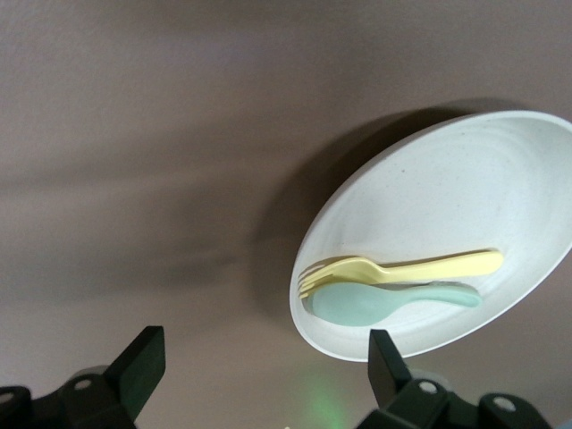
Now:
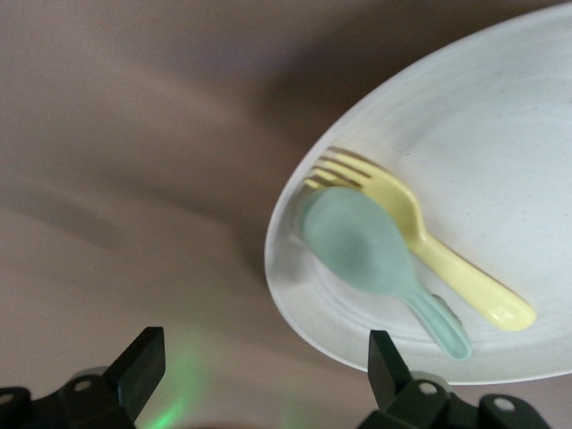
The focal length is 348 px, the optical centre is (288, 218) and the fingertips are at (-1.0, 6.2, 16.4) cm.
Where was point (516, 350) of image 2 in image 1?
[509, 278]
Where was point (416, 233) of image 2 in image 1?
[379, 273]
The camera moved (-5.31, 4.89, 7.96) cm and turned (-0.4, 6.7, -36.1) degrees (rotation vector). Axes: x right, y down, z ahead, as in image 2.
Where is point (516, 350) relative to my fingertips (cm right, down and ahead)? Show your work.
Match in image 1: (509, 278)
Lens distortion: small
With the camera's turn undone = (509, 278) rotated by (0.4, -6.7, 36.1) degrees = (387, 373)
Disparity in x = 387 - 516 = -129 px
Pixels from centre = 387 - 288 = 99 px
Depth = (focal length · move right - pixels from centre · move ahead) / disparity = (348 · (-5.31) - 99 · 7.96) / (-129) = (-1847.88 - 788.04) / (-129) = -2635.92 / (-129) = 20.4 cm
Right of the camera ≈ 13.5 cm
Down from the camera ≈ 7.9 cm
Offset = (right, down, depth) - fingertips = (13.5, 7.9, 20.4) - (-1.0, 6.2, 16.4) = (14.5, 1.7, 4.0) cm
Would the fingertips close on that exact spot? no
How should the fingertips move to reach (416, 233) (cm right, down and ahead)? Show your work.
Match in image 1: (379, 273)
Lens distortion: small
With the camera's turn undone = (379, 273) rotated by (0.4, -6.7, 36.1) degrees = (291, 300)
Disparity in x = 291 - 416 = -125 px
Pixels from centre = 291 - 288 = 3 px
Depth = (focal length · move right - pixels from centre · move ahead) / disparity = (348 · (-5.31) - 3 · 7.96) / (-125) = (-1847.88 - 23.88) / (-125) = -1871.76 / (-125) = 15.0 cm
Right of the camera = (x - centre x) · depth / focal length = (416 - 288) · 15.0 / 348 = 5.5 cm
Down from the camera = (y - centre y) · depth / focal length = (233 - 218) · 15.0 / 348 = 0.6 cm
Offset = (right, down, depth) - fingertips = (5.5, 0.6, 15.0) - (-1.0, 6.2, 16.4) = (6.5, -5.6, -1.4) cm
Would the fingertips close on that exact spot? no
